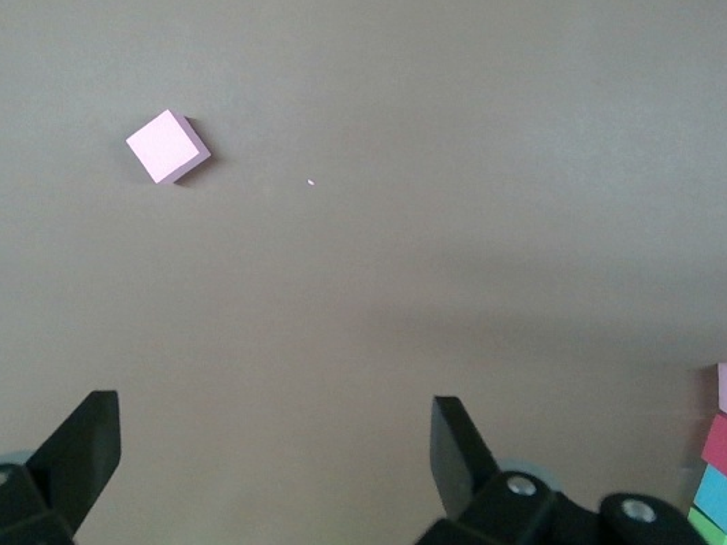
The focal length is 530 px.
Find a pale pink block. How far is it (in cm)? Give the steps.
Location: (166, 144)
Opposite edges: (150, 122), (185, 171)
Apparent size = √((185 − 150)² + (171 − 122)²) = 60 px
Physical size ≈ 6.6 cm
Depth = focal length × physical size / apparent size = 530 × 6.6 / 60 = 58.3 cm
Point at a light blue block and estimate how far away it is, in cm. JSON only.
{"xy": [720, 496], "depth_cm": 64.7}
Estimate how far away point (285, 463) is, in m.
0.68
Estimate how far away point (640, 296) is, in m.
0.64
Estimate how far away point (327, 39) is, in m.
0.63
